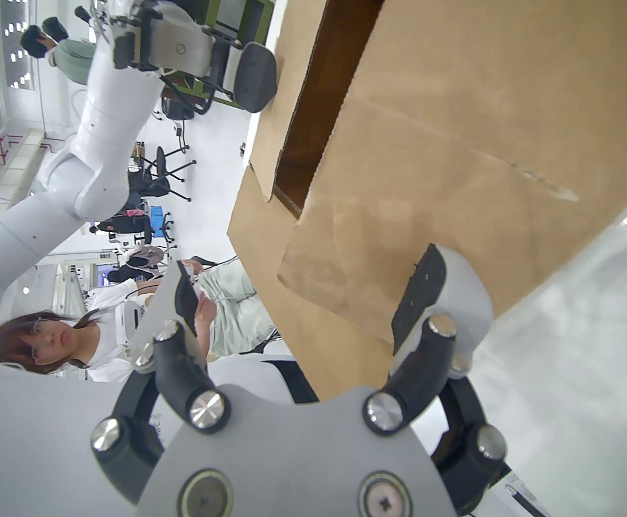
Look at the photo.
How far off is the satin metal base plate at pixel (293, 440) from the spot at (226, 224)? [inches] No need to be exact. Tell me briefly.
Straight line: 95 in.

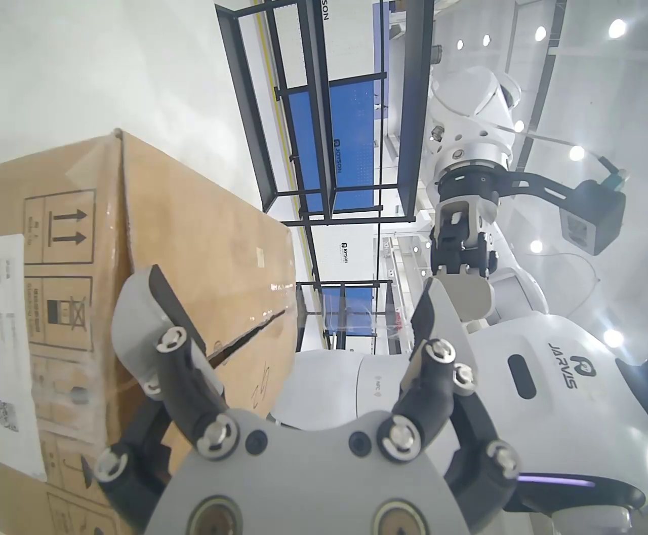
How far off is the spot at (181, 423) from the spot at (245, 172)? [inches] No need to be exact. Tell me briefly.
Straight line: 25 in.

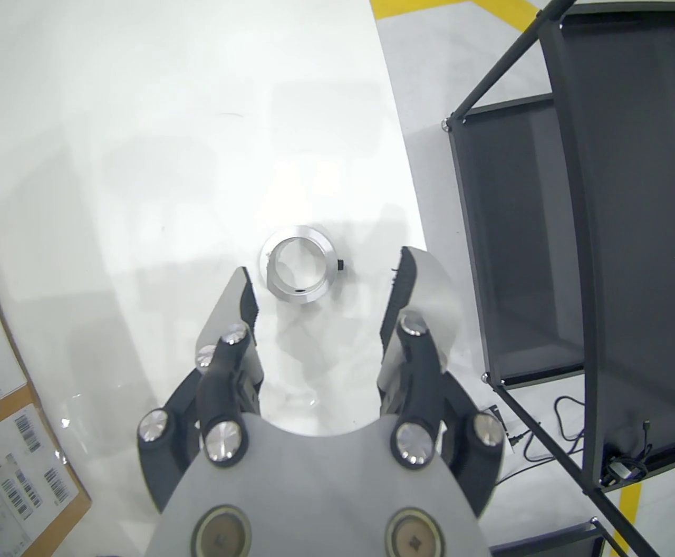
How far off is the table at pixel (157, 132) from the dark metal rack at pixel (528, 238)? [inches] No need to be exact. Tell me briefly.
Straight line: 34 in.

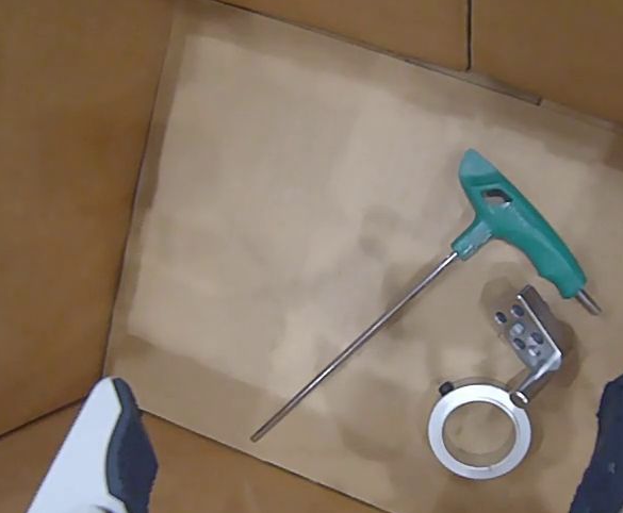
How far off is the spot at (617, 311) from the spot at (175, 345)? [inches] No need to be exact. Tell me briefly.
Straight line: 9 in.

